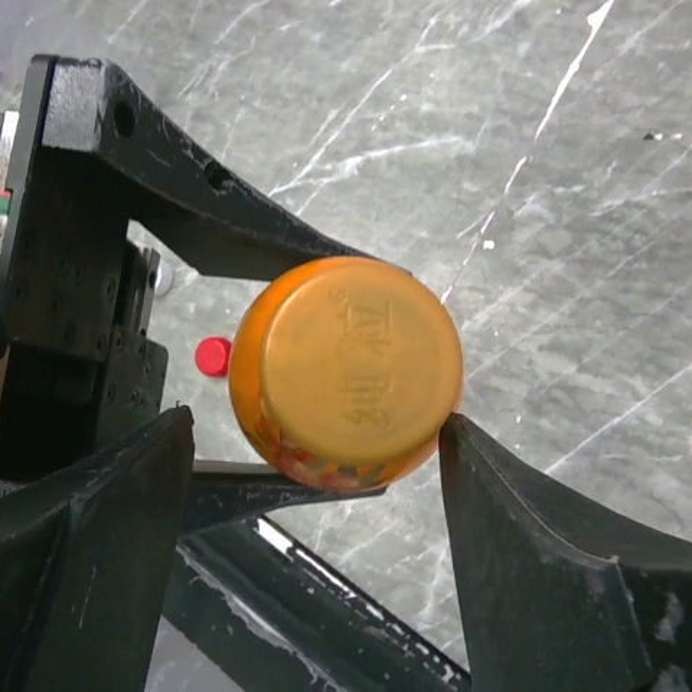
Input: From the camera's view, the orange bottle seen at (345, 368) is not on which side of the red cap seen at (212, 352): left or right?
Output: Left
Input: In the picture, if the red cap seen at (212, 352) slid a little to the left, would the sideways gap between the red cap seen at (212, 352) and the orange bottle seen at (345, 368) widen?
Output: Yes
